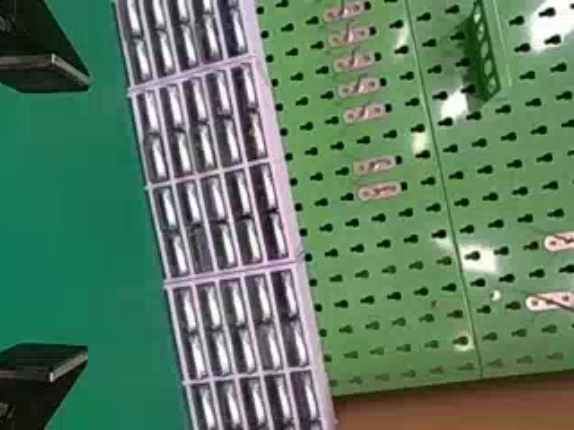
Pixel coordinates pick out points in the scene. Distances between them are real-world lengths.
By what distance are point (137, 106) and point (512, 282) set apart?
0.719 metres

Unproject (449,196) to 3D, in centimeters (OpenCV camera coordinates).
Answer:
(29.3, -3.4, 71.6)

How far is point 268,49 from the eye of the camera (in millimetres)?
761

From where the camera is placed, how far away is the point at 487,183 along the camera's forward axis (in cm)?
70.7

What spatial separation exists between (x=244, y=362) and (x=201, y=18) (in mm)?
556

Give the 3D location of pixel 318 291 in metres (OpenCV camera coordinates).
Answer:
(0.059, 0.147, 0.750)

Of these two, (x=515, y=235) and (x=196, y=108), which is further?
(x=515, y=235)

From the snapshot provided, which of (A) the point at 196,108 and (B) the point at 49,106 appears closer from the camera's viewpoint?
(B) the point at 49,106

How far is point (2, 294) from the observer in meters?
0.346

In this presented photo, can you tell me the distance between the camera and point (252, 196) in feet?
1.998

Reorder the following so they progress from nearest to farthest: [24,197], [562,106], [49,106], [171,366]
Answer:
[24,197] → [49,106] → [171,366] → [562,106]

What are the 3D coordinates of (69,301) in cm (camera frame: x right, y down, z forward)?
(-24.7, 9.9, 42.4)

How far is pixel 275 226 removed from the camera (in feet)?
1.986

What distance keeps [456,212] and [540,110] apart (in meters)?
0.226

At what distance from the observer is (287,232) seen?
608 mm

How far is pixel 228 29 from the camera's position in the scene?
0.612 metres

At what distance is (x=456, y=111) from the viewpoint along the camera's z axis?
0.715 metres

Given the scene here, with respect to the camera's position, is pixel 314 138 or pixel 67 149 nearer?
pixel 67 149

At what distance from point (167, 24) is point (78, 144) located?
271 mm

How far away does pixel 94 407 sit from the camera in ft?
1.412

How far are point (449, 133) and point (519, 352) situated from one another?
41.1 cm

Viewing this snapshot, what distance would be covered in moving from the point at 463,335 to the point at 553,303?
161mm

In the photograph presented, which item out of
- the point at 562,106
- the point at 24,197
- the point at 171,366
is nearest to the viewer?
the point at 24,197
